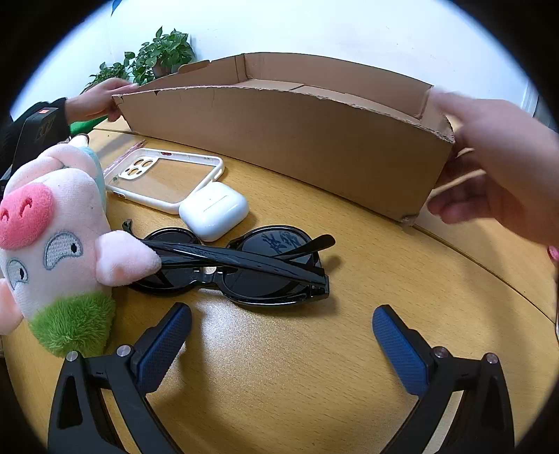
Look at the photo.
Q: what depth is the white earbud case at
Reply in plain English.
A: The estimated depth of the white earbud case from the camera is 13 centimeters.
Q: What's the distance from my viewpoint to pixel x=183, y=210? Reply in plain English.
A: The image puts pixel x=183, y=210 at a depth of 14 centimeters.
Q: What distance separates pixel x=173, y=186 from the camera? Reply in plain English.
A: Along the camera's viewing axis, pixel x=173, y=186 is 18 centimeters out.
